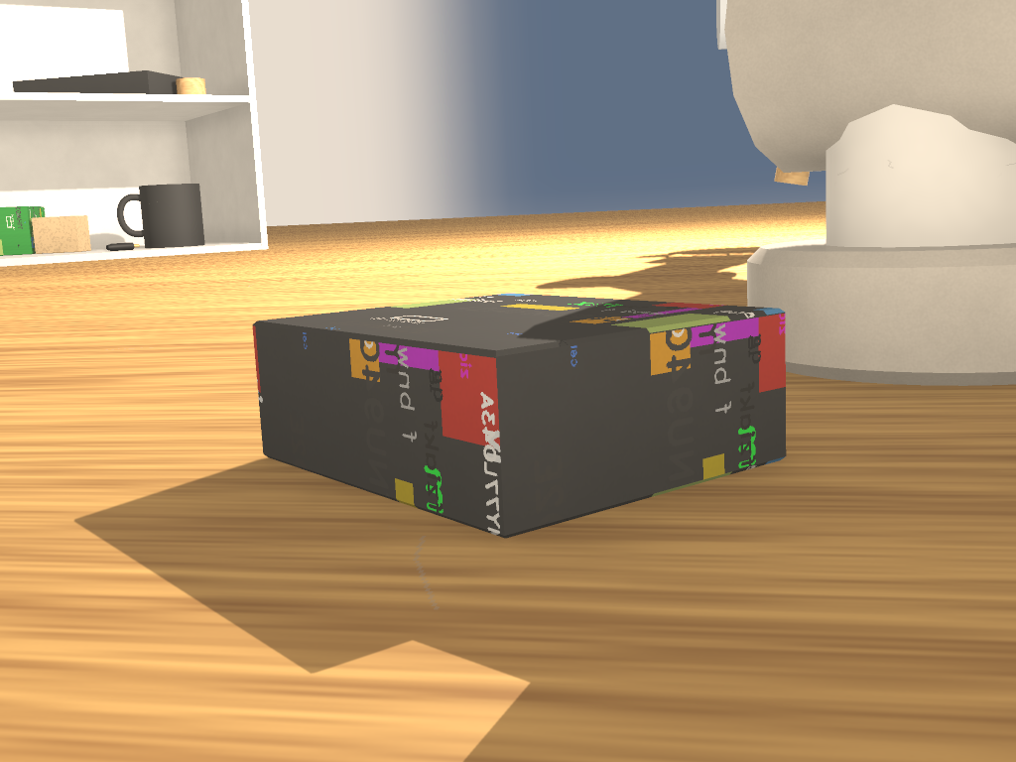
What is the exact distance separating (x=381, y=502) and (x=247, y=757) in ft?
0.299

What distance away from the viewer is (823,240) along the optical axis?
36.0cm

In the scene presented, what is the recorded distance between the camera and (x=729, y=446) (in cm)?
20.1

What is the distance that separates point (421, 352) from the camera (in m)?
0.181

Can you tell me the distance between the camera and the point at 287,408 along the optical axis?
22.4 centimetres

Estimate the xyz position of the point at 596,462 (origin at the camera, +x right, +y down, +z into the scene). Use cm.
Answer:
(1.5, 1.4, 18.1)

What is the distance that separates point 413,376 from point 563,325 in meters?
0.029

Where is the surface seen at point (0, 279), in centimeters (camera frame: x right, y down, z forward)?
(-51.8, -10.4, 111.2)

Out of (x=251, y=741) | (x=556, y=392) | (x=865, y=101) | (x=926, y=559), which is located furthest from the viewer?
(x=865, y=101)

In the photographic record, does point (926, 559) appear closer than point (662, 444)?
Yes

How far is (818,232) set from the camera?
4.319ft

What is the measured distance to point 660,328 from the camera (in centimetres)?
18.7

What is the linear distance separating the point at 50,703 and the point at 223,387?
0.730 ft

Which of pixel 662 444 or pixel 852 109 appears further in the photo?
pixel 852 109

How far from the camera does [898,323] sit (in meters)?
0.282

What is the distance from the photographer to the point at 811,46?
0.987 ft

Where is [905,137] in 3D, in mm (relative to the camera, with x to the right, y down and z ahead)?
(108, -66, 295)

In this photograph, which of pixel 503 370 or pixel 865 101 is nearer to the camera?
pixel 503 370

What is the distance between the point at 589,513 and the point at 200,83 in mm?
1604

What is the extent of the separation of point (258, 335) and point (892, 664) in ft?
0.495

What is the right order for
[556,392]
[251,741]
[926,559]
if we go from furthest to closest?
1. [556,392]
2. [926,559]
3. [251,741]

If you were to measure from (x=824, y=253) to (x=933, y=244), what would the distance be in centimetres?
3.0

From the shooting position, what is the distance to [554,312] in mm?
220
